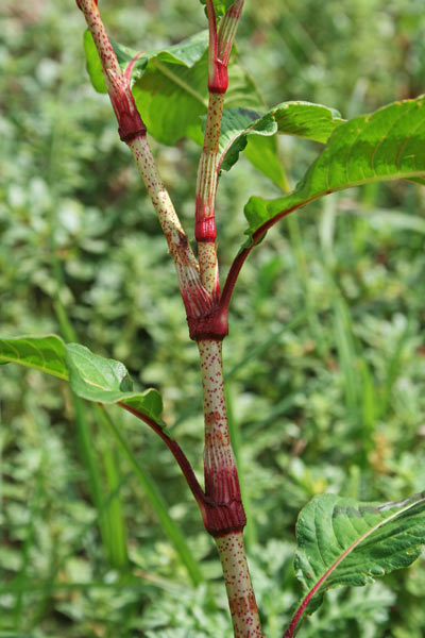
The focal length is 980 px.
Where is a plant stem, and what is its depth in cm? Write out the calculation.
Position in the image: (171, 231)
Edges: (137, 137), (201, 314)
Apparent size = sqrt((201 - 137)**2 + (314 - 137)**2) = 188 px
True size ~ 4.5 cm
Depth = focal length * true size / apparent size = 980 * 4.5 / 188 = 23.5 cm
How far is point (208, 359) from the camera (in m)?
0.23
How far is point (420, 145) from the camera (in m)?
0.22
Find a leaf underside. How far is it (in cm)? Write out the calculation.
Position in the image: (268, 129)
Edges: (219, 148), (339, 115)
Apparent size = sqrt((339 - 219)**2 + (148 - 115)**2) = 124 px
True size ~ 3.2 cm
Depth = focal length * true size / apparent size = 980 * 3.2 / 124 = 25.3 cm
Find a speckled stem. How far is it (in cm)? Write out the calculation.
Position in the image: (209, 198)
Edges: (211, 94), (216, 300)
Apparent size = sqrt((216 - 211)**2 + (300 - 94)**2) = 206 px
True size ~ 5.0 cm
Depth = focal length * true size / apparent size = 980 * 5.0 / 206 = 23.8 cm
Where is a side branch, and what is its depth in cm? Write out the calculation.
Position in the image: (244, 255)
Edges: (220, 307), (303, 202)
Apparent size = sqrt((303 - 220)**2 + (307 - 202)**2) = 134 px
True size ~ 3.3 cm
Depth = focal length * true size / apparent size = 980 * 3.3 / 134 = 24.1 cm
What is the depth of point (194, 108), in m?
0.30
